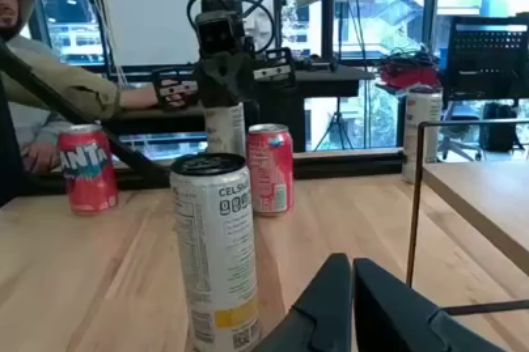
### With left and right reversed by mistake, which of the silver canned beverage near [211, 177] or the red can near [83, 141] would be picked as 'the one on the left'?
the silver canned beverage

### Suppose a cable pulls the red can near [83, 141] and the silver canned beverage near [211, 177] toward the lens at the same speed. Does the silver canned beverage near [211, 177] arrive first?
yes

